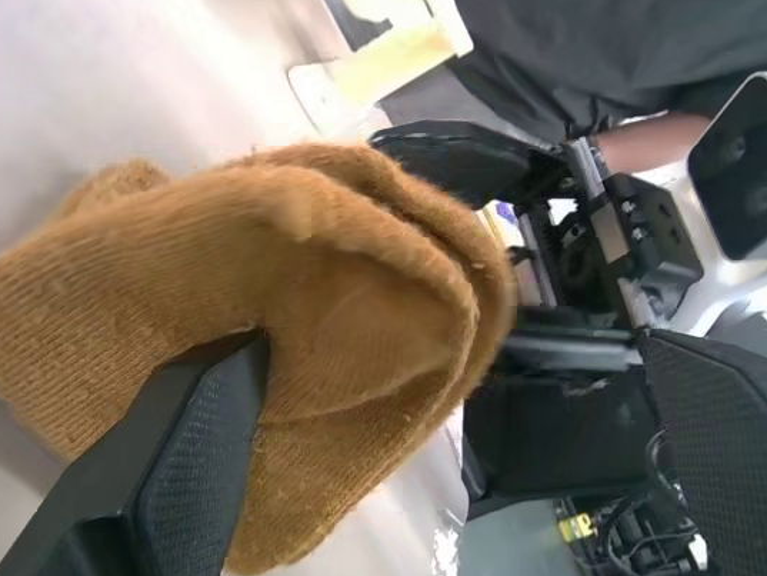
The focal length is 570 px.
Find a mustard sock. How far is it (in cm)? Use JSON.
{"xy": [274, 320], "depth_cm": 10.5}
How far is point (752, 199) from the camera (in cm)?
15.4
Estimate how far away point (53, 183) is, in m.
0.125
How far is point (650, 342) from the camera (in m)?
0.098
